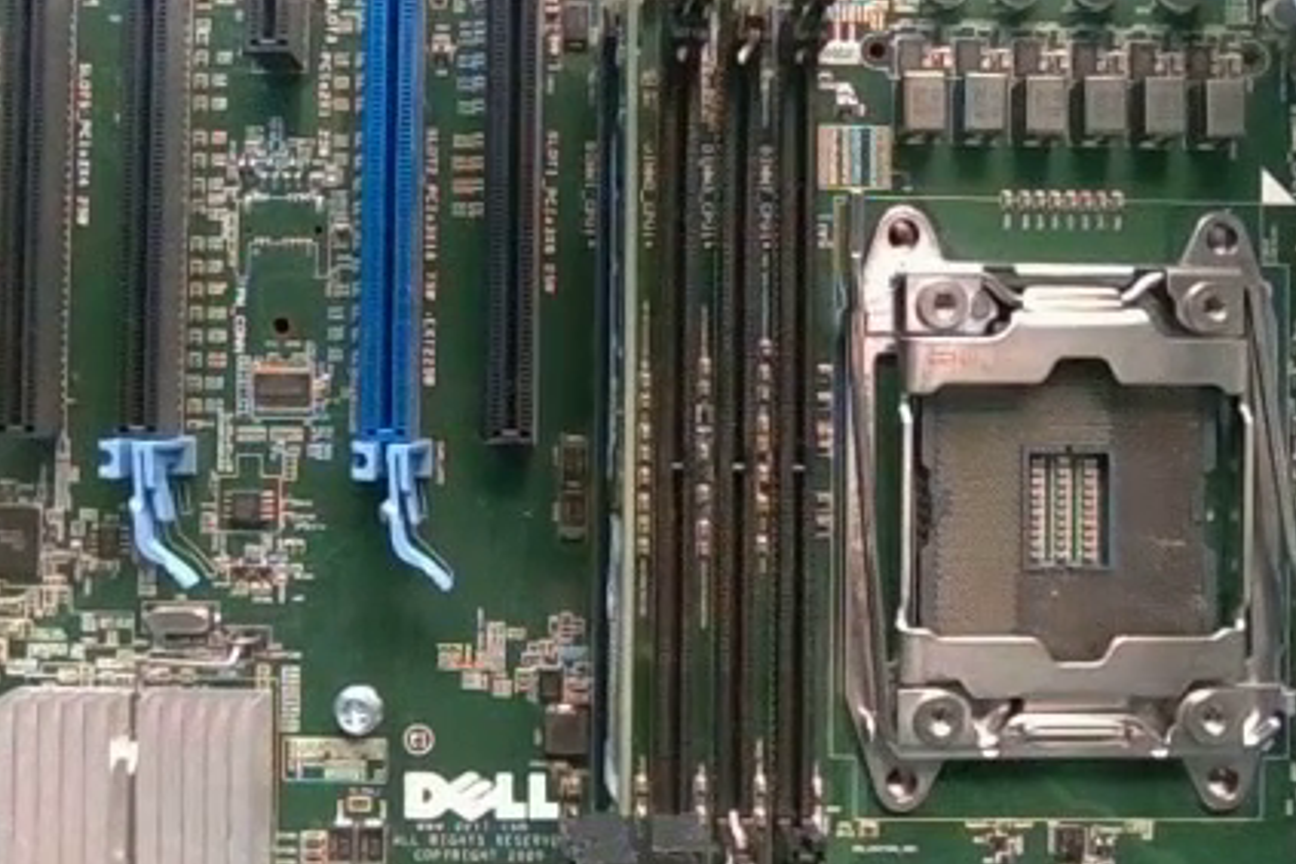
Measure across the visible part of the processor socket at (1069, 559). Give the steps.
True span: about 8.4 cm
Edge pixels: (1069, 268), (1069, 758)
Span in pixels = 758 - 268 = 490 px
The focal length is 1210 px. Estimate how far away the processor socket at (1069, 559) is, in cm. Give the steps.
Depth = focal length * true span / span in pixels = 1210 * 8.4 / 490 = 20.7 cm
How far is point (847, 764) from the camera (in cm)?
20.7
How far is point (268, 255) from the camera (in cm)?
20.9
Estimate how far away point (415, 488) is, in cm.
20.0
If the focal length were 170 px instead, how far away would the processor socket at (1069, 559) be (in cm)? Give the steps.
Depth = focal length * true span / span in pixels = 170 * 8.4 / 490 = 2.9 cm
